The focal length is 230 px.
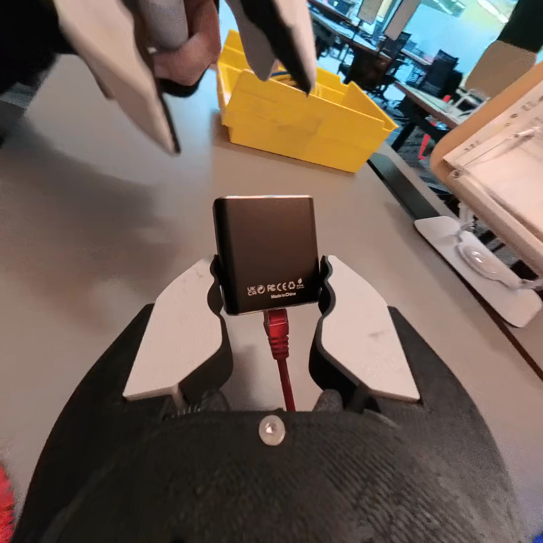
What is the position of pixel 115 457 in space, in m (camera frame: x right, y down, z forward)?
(-0.031, 0.037, 0.046)

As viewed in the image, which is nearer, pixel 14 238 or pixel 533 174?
pixel 14 238

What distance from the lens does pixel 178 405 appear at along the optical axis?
63 mm

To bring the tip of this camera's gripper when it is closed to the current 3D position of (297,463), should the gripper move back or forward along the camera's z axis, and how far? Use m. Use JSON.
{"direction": "back", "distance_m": 0.099}

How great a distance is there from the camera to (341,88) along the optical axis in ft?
1.67

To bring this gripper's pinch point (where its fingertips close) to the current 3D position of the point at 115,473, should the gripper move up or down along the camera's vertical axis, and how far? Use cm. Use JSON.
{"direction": "down", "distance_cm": 4.7}

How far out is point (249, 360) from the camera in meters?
0.18

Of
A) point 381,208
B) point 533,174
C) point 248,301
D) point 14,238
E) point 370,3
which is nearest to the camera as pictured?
point 248,301

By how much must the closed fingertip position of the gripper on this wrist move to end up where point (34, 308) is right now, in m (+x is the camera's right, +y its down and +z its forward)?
(-0.164, 0.033, 0.013)

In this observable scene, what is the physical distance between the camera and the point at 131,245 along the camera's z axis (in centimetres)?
21.0

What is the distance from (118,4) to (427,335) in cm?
35.0

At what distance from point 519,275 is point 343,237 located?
186.3 cm

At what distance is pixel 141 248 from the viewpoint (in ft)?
0.70

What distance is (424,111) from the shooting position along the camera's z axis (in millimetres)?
1719

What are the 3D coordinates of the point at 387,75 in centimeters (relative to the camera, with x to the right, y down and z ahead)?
(207.3, -352.0, 408.8)

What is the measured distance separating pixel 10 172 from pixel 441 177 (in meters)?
0.53

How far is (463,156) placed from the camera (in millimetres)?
328

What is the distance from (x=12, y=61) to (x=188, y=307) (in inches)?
10.21

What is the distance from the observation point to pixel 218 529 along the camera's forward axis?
38 mm

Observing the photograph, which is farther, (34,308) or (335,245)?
(335,245)

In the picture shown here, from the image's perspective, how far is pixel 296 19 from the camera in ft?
0.30

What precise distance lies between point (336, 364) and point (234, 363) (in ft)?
0.43

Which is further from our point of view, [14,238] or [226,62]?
[226,62]

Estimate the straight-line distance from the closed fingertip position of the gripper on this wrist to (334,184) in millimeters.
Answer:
333

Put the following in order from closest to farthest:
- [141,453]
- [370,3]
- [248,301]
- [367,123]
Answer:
[141,453], [248,301], [367,123], [370,3]

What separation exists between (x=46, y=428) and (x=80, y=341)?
49 millimetres

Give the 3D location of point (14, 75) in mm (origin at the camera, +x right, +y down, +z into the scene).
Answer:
(-211, -161, 187)
